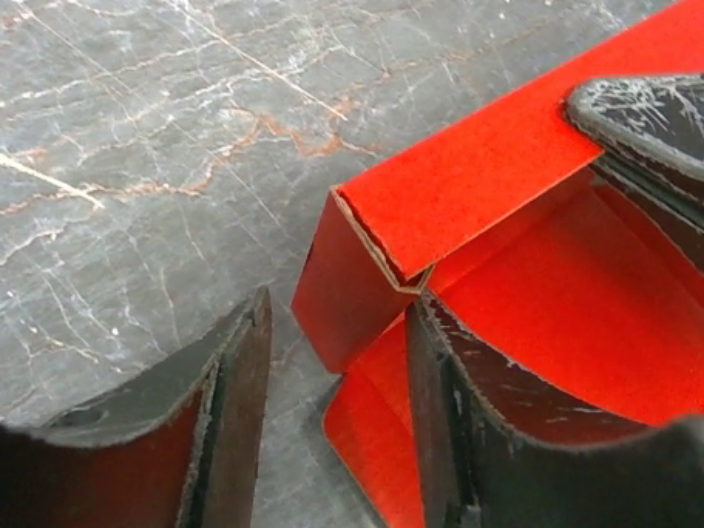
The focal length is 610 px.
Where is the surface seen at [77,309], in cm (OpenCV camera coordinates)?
(-8.0, 1.3, 17.7)

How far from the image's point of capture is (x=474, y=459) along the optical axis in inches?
2.84

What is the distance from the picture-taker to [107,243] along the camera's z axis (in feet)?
0.607

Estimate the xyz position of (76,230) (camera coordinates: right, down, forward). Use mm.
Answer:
(-85, -10, 184)

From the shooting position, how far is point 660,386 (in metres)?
0.204

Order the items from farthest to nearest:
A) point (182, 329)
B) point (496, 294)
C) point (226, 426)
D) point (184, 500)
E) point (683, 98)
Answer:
point (496, 294), point (182, 329), point (683, 98), point (226, 426), point (184, 500)

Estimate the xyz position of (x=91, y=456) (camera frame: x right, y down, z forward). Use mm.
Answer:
(-20, 15, 46)

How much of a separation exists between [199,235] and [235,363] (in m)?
0.100

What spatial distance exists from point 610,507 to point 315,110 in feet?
0.626

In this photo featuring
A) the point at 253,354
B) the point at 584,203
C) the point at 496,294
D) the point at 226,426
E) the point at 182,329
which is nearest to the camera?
the point at 226,426

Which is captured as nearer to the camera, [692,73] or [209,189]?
[692,73]

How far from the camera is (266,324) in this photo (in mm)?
137

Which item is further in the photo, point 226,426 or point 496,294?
point 496,294

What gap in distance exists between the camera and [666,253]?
0.219 meters

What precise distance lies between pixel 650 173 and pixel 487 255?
0.248ft

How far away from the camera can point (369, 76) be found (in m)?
0.226

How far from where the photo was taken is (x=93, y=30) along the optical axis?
21.0 centimetres

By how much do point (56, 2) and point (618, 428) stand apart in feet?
0.742

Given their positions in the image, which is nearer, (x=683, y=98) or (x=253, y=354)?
(x=253, y=354)

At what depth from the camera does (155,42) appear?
213mm

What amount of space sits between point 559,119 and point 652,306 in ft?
0.342

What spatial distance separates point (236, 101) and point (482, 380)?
0.154m

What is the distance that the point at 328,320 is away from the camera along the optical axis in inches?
6.48
